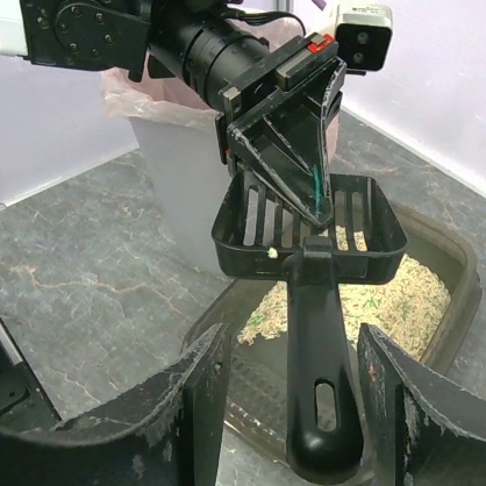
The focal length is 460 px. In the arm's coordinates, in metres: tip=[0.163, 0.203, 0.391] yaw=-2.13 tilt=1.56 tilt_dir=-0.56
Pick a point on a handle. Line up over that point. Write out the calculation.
Handle: at (320, 373)
Spot straight below the gripper: (292, 349)
Gap right in the picture ~ 0.008 m
Gap up in the picture ~ -0.011 m
Picture right, in the arm's axes = (cos(yaw), sin(yaw)) = (cos(-2.13), sin(-2.13)) = (-0.531, -0.848)
Picture up, in the arm's axes = (-sin(yaw), cos(yaw)) = (0.848, -0.531)
Move = gap right * picture right + gap up * picture up = 0.008 * (-0.531, -0.848) + (-0.011) * (0.848, -0.531) = (-0.014, -0.001) m
Goal = tip + move = (0.163, 0.203) + (-0.014, -0.001) = (0.149, 0.202) m
Length of the move = sqrt((-0.014)**2 + (-0.001)**2) = 0.014 m
Lined up already (within 0.02 m)? 0.014 < 0.02, so yes
